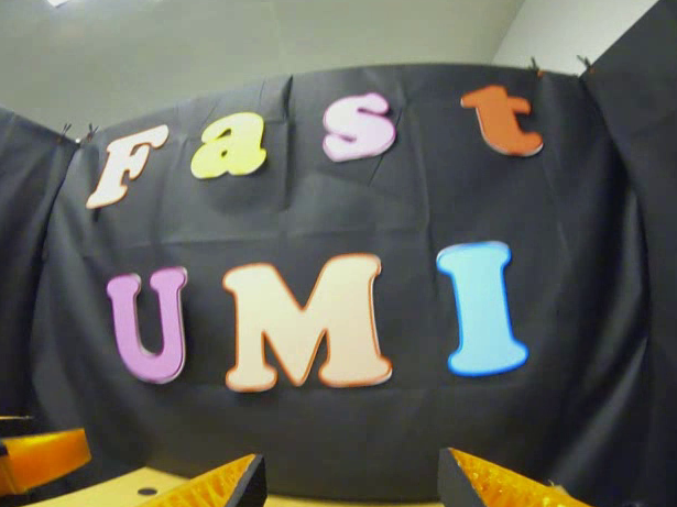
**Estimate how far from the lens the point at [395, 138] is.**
86.5 cm

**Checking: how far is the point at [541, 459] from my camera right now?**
56.9 cm

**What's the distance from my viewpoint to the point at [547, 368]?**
62.2 cm

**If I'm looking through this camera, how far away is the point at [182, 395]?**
70.6 cm

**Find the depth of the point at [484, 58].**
191.5 cm

